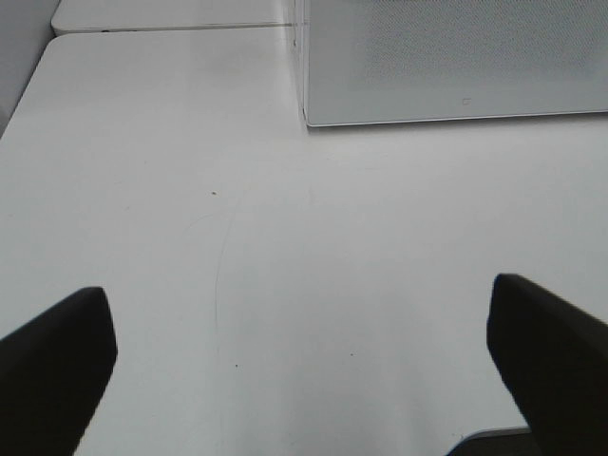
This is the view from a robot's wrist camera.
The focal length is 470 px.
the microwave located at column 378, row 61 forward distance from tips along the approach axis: 381 millimetres.
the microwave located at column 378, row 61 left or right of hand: Right.
